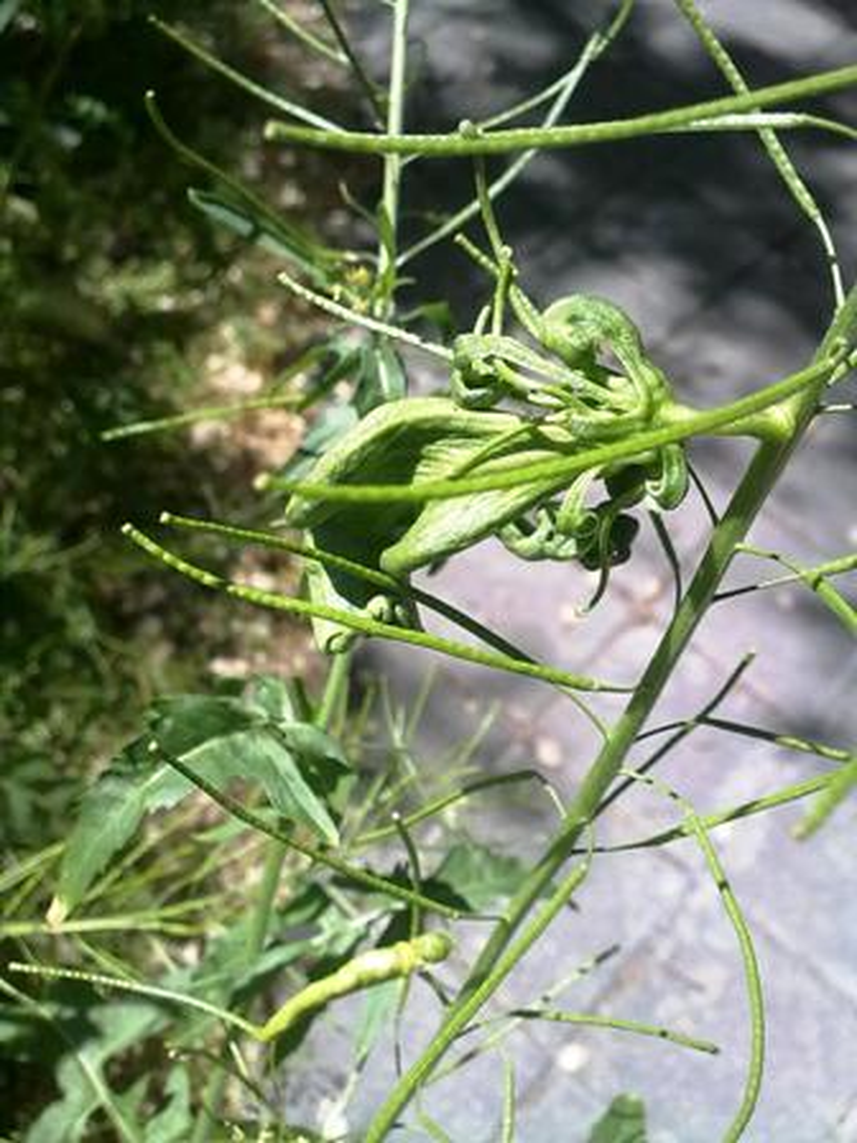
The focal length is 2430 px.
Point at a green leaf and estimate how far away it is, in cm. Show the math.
Pixel: (218, 761)
Edges: (72, 830), (320, 730)
Apparent size = √((320 - 72)² + (830 - 730)²) = 267 px
Real size ≈ 3.8 cm
Distance = focal length · real size / apparent size = 2430 · 3.8 / 267 = 34.6 cm
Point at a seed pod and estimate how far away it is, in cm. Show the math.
Pixel: (360, 978)
Edges: (258, 1034), (450, 937)
Apparent size = √((450 - 258)² + (1034 - 937)²) = 215 px
Real size ≈ 2.9 cm
Distance = focal length · real size / apparent size = 2430 · 2.9 / 215 = 32.8 cm
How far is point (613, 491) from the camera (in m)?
0.278
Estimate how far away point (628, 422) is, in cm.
26.7
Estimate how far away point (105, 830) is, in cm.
34.5
